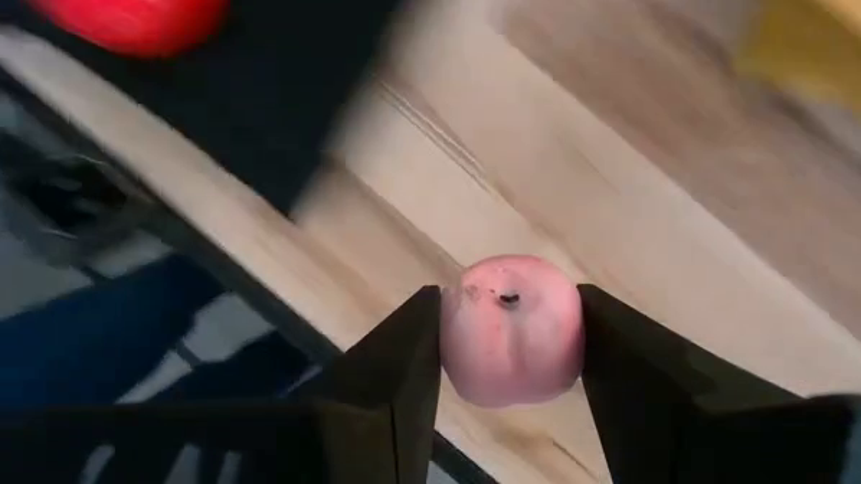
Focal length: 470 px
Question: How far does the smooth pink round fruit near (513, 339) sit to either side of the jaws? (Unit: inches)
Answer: left: 0.1

